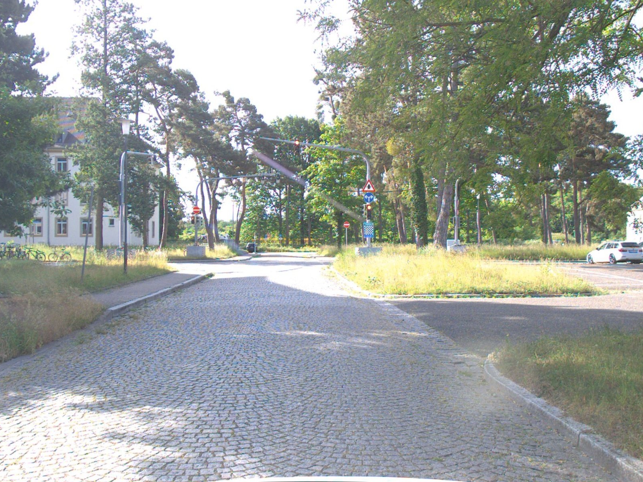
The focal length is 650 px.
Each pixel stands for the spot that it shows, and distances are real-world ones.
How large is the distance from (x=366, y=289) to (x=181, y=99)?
124 ft

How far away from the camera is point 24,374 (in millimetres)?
7978

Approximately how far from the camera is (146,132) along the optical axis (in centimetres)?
5424

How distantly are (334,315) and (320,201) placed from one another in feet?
183

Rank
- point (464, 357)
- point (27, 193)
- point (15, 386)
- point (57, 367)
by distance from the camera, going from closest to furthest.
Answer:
point (15, 386) → point (57, 367) → point (464, 357) → point (27, 193)

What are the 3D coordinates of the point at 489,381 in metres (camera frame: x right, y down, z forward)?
(1.93, 1.54, 7.51)

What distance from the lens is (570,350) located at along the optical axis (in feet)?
25.3

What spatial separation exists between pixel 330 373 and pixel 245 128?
73576 mm

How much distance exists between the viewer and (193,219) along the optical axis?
5462 centimetres

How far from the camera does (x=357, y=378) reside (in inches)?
290

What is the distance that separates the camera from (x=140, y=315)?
1391 centimetres

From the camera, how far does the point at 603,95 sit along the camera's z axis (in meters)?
8.46

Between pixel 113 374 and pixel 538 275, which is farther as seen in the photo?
pixel 538 275

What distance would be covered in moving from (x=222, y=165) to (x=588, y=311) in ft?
158

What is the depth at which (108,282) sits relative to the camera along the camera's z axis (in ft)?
65.5

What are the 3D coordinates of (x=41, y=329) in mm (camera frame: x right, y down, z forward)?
(-4262, 1283, 9831)

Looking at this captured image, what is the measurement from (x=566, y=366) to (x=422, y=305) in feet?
29.6

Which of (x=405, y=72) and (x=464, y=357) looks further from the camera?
(x=464, y=357)

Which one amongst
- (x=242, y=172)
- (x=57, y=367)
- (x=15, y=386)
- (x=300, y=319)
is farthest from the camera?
(x=242, y=172)

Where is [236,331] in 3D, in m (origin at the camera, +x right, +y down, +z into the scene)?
(-1.42, 1.45, 10.82)

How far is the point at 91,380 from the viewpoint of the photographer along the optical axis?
7427 mm

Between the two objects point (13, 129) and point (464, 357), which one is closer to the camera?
point (464, 357)

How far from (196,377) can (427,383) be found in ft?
8.50
